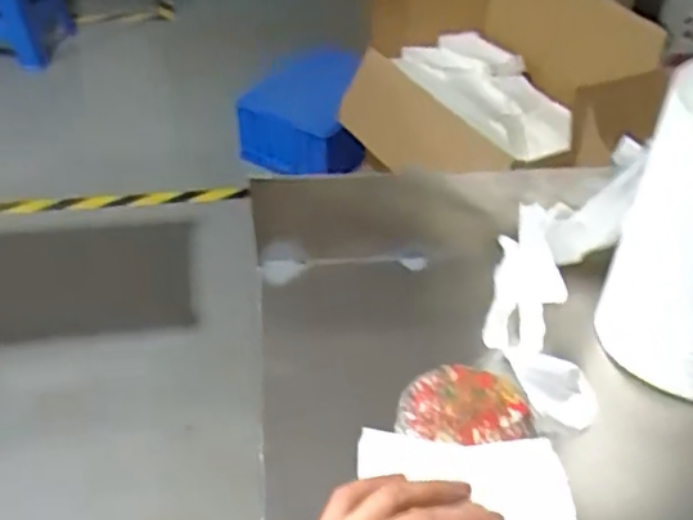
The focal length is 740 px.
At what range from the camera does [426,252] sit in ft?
2.429

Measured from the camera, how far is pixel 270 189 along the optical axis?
65.9 cm

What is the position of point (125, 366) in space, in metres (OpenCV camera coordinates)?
(-0.541, 0.264, 1.888)

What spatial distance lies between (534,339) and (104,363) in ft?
4.794

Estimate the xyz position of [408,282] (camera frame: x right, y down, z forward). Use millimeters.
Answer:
(64, 23, 758)

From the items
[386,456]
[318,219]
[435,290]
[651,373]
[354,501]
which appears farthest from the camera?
[435,290]

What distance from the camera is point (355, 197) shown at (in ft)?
2.254

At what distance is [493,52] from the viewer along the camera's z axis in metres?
2.377

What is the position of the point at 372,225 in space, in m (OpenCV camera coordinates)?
(0.025, -0.032, 0.711)

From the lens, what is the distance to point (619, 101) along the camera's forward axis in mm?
1351

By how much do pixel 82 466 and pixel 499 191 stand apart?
151.3cm

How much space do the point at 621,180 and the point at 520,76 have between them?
1462mm

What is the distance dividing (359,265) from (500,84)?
1.588 meters

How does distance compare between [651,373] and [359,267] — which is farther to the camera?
[359,267]

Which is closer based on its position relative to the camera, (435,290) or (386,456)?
(386,456)

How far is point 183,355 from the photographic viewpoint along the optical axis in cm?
190.4

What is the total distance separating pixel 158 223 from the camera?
2.336 metres

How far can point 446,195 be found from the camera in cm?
72.0

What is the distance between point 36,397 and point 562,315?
1521mm

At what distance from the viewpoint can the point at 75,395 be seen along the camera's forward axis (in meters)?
1.884

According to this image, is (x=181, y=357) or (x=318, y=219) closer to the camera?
(x=318, y=219)

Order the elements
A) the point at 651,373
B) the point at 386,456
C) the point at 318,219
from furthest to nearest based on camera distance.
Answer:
1. the point at 318,219
2. the point at 651,373
3. the point at 386,456

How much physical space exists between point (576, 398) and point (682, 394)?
3.49 inches
